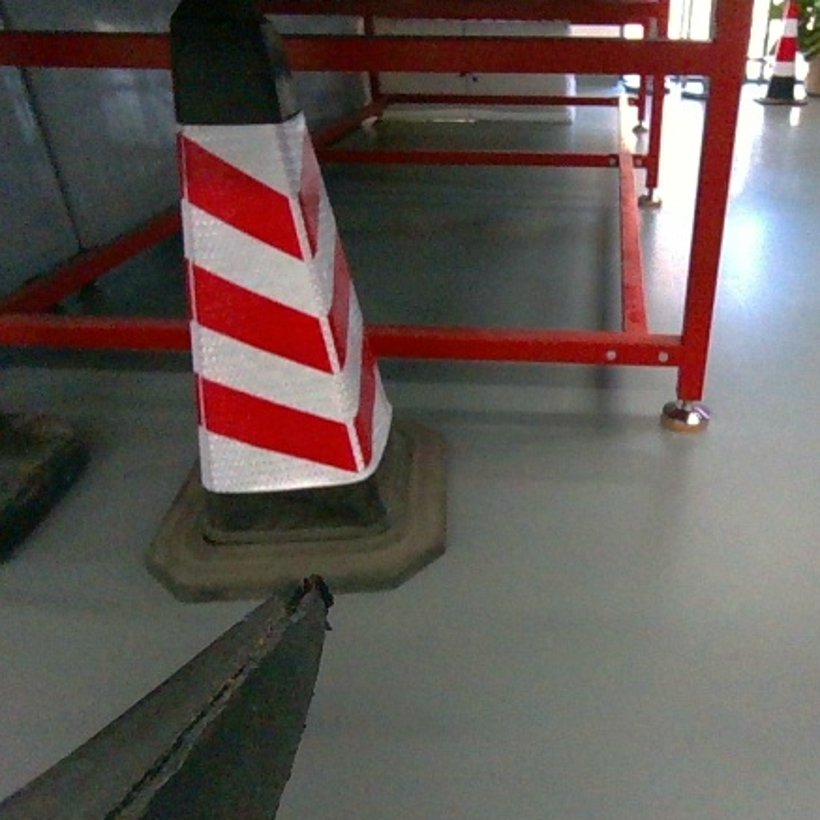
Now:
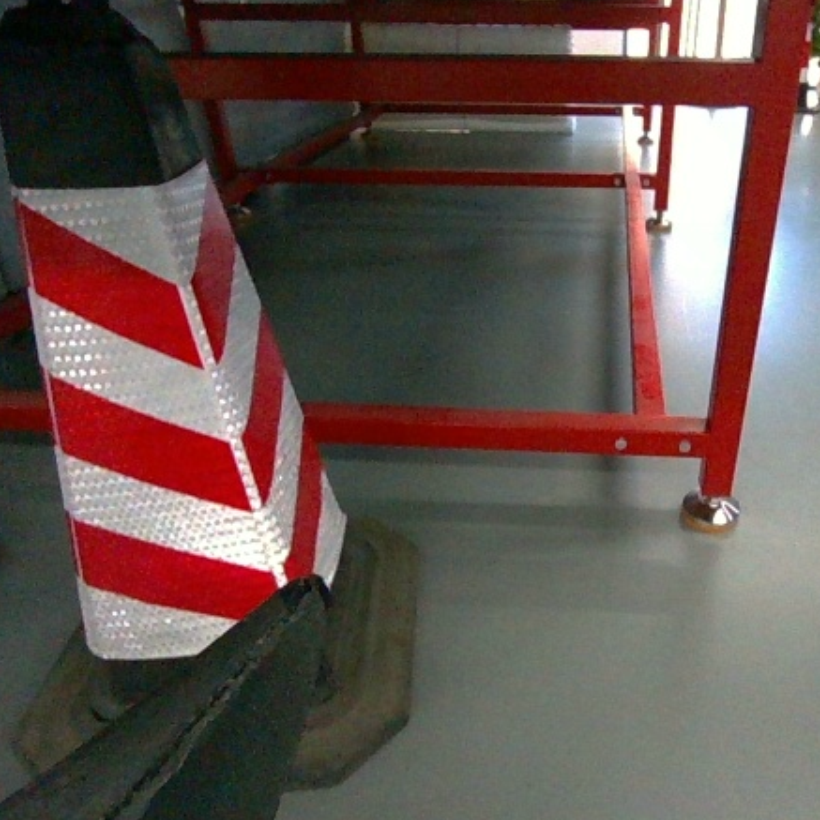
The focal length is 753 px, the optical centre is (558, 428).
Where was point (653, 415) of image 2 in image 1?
[638, 333]
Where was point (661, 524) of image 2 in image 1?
[645, 425]
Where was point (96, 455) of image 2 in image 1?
[222, 326]
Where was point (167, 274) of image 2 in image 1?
[282, 189]
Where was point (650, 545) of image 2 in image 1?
[635, 439]
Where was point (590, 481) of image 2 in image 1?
[585, 395]
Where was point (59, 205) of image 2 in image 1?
[210, 137]
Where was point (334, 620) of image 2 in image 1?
[384, 478]
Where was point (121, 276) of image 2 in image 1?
[249, 189]
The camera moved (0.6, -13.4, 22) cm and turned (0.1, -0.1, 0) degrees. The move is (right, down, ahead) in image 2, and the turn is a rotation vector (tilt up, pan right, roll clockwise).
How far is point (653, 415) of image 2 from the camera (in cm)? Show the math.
In image 1: (638, 333)
Lens distortion: small
Corrected for the turn = (638, 333) rotated by (-0.1, 0.1, 0) degrees = (639, 334)
Parallax in y = 334 - 415 = -81 px
Pixels from centre = 334 - 428 = -94 px
Depth = (focal length × move down - pixels from centre × move ahead) / parallax = (753 × (-13.4) - (-94) × 22) / (-81) = (-10090.2 - (-2068)) / (-81) = -8022.2 / (-81) = 99.0 cm
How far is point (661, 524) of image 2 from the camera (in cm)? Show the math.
In image 1: (645, 425)
Lens distortion: small
Corrected for the turn = (645, 425) rotated by (-0.1, 0.1, 0) degrees = (646, 426)
Parallax in y = 426 - 524 = -98 px
Pixels from centre = 426 - 428 = -2 px
Depth = (focal length × move down - pixels from centre × move ahead) / parallax = (753 × (-13.4) - (-2) × 22) / (-98) = (-10090.2 - (-44)) / (-98) = -10046.2 / (-98) = 102.5 cm
